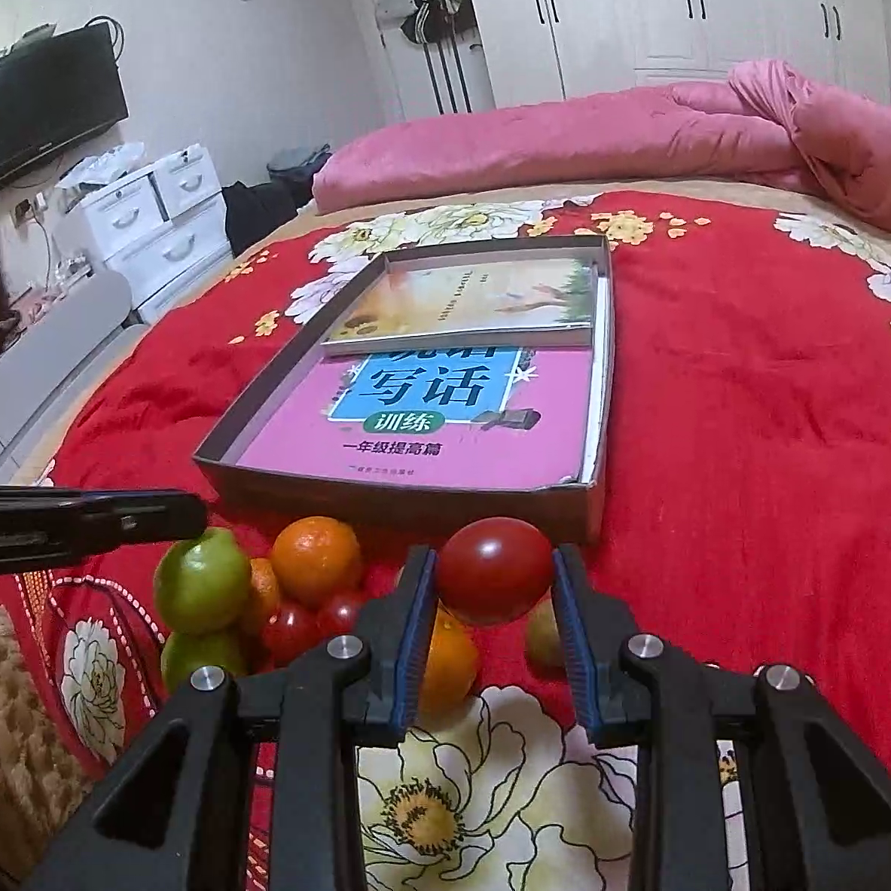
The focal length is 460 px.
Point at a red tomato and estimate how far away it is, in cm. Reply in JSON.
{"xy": [495, 566], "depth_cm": 10.7}
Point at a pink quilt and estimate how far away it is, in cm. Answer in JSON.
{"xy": [617, 131], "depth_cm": 62.8}
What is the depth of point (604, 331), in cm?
30.1
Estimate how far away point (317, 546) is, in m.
0.182
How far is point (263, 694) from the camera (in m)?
0.066
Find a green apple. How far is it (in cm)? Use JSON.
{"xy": [202, 579], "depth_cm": 14.8}
